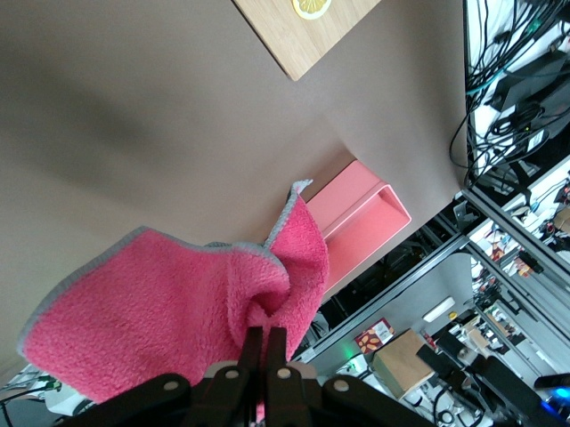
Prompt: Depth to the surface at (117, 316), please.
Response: ~0.163m

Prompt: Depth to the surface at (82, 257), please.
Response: ~0.589m

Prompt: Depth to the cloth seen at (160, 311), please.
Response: ~0.169m

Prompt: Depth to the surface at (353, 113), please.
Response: ~0.683m

